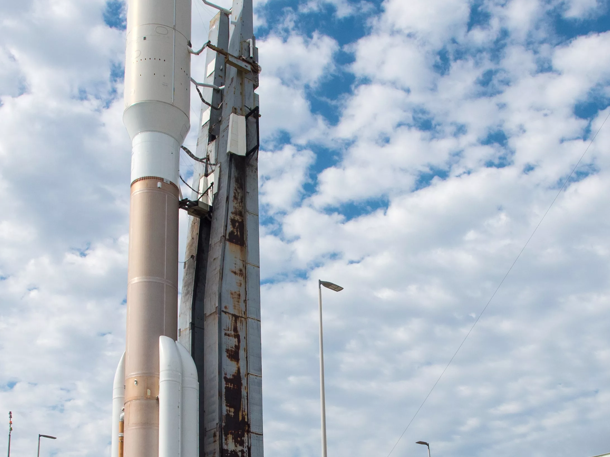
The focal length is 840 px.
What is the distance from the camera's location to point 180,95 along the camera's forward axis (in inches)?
1755

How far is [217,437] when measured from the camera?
40.8 meters

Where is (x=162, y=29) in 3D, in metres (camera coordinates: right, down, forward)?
(-7.16, -9.96, 45.11)

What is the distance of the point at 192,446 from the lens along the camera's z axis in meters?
39.0

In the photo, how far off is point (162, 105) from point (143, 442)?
666 inches

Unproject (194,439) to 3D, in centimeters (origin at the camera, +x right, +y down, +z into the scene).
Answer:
(-518, 1005, 3930)

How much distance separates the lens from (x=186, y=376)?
1557 inches

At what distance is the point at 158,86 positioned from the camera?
145 ft

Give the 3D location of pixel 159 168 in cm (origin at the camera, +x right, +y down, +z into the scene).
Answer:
(-721, -280, 4367)

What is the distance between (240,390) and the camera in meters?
42.2

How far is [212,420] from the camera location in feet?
136

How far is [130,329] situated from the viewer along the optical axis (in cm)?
4099

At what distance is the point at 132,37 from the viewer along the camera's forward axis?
45.5m
